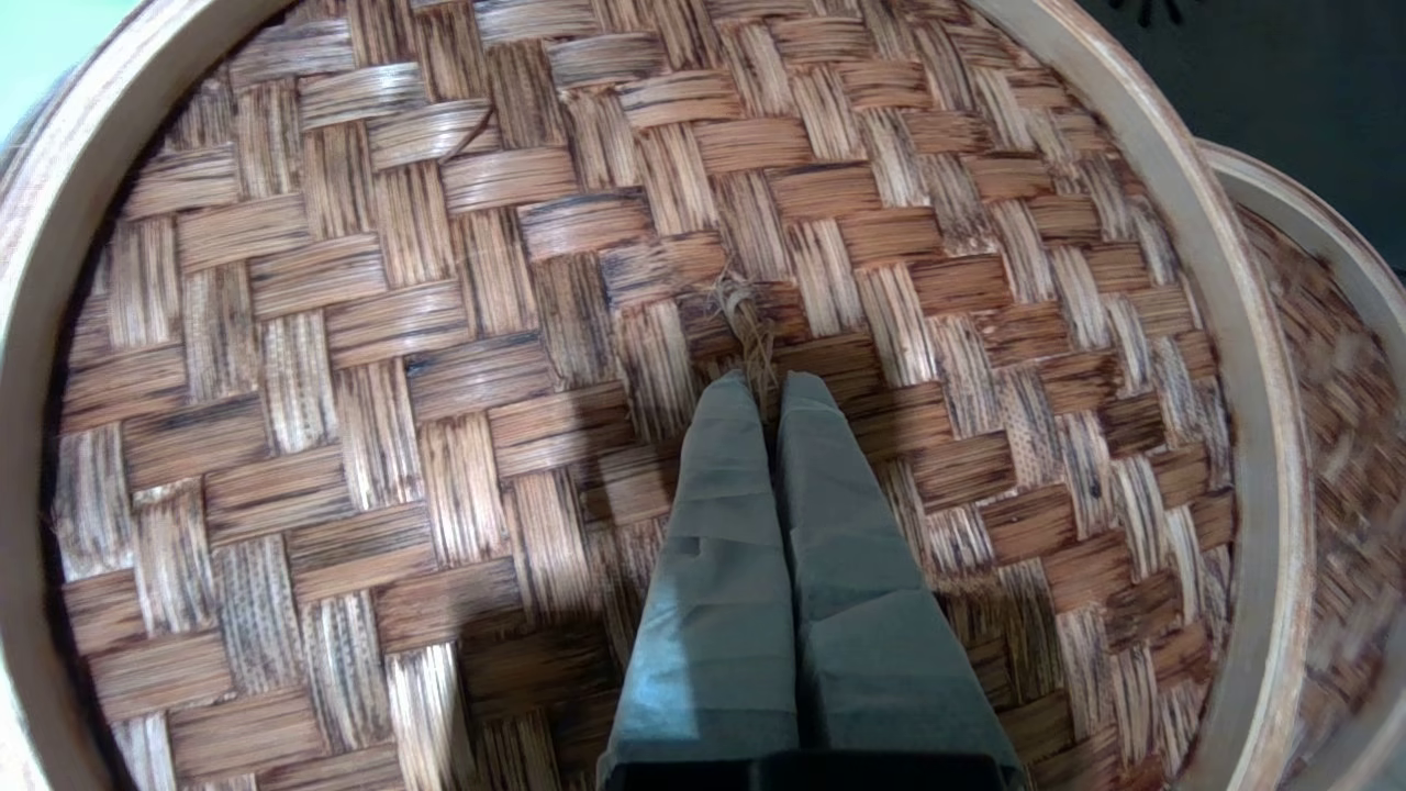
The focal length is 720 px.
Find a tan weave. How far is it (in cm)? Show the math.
Location: (439, 329)
Endpoints: (61, 396), (1218, 393)
Span in the image = sqrt((1218 - 61)^2 + (396 - 393)^2) = 1157 px
Actual span ≈ 25.1 cm
Depth = focal length * actual span / span in the image = 720 * 25.1 / 1157 = 15.6 cm
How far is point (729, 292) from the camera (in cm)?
15.5
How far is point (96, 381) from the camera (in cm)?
13.3
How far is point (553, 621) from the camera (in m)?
0.140
